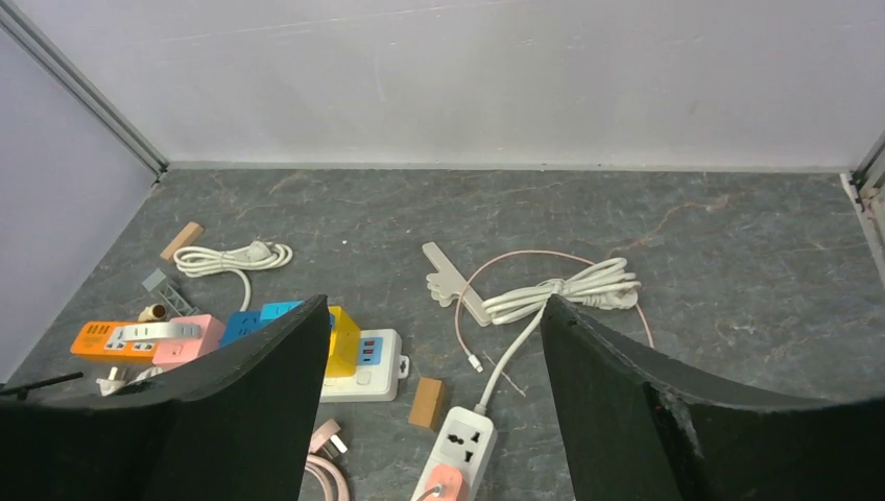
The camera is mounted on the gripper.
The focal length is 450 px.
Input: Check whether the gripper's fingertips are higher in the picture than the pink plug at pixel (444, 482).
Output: yes
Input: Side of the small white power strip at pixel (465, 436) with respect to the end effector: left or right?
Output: right
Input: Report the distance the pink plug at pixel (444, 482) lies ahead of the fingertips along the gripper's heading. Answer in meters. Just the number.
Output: 0.008
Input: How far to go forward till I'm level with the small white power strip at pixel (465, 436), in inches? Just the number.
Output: 2.2
